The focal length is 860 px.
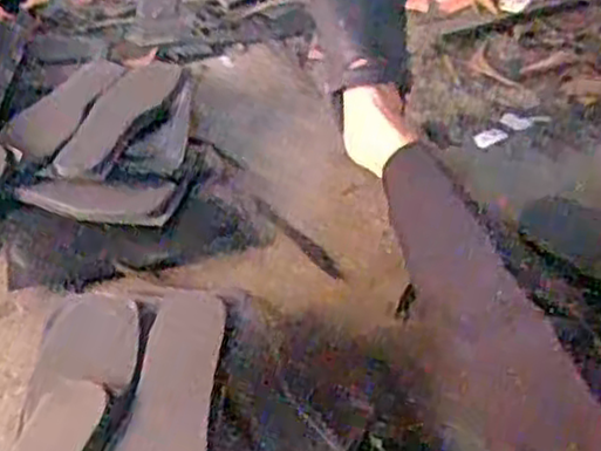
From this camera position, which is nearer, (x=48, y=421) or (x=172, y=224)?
(x=48, y=421)

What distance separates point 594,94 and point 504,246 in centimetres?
43.1

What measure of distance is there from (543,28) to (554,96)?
0.488ft

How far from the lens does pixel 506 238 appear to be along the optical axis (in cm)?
90.9

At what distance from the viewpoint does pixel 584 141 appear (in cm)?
116.4

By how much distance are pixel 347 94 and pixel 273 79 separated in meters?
0.202

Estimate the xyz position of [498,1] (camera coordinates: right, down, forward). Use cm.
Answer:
(30.3, -34.4, 133.8)

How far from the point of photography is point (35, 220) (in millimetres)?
897

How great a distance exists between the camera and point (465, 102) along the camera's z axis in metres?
1.165

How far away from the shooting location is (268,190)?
3.549 ft

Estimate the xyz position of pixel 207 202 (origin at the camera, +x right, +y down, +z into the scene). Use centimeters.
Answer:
(-9.9, -2.5, 91.5)

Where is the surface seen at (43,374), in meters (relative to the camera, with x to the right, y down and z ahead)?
(-0.220, 0.127, 0.727)

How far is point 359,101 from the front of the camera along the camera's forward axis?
37.34 inches

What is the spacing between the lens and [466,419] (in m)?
0.868

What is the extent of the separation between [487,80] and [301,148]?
303 mm

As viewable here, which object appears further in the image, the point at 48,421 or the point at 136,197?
the point at 136,197

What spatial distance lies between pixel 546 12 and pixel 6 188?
2.806 feet

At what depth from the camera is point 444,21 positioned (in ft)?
4.307

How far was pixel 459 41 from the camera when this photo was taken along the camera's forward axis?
127.3cm

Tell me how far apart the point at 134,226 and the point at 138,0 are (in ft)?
1.847
